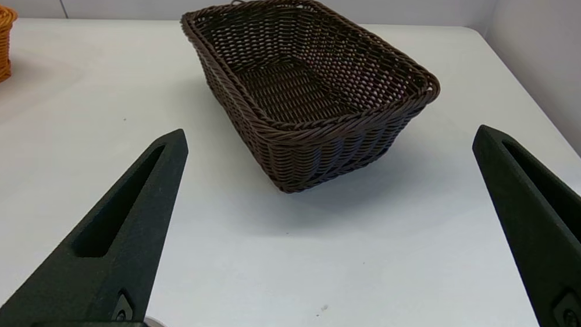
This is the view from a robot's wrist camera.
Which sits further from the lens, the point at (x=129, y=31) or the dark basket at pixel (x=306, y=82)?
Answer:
The point at (x=129, y=31) sits farther back.
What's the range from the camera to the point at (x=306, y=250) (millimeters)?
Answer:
I'd say 350 mm.
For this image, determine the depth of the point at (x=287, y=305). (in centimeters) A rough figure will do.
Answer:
Looks like 31 cm.
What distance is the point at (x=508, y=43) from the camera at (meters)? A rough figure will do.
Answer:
Its depth is about 0.67 m.
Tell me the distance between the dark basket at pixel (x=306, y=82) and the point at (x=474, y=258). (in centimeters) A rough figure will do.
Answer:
32 cm
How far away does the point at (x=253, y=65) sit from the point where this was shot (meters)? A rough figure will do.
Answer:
The camera is 0.57 m from the point at (x=253, y=65).
